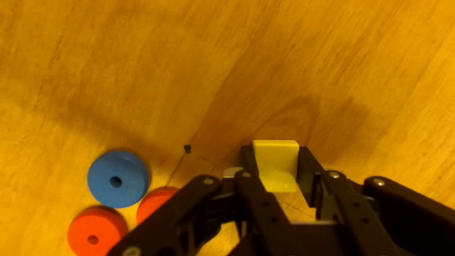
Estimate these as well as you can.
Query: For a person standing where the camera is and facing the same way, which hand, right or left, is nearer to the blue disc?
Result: left
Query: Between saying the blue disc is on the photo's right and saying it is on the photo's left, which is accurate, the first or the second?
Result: the second
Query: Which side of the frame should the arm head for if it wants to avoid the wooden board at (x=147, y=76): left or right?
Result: right
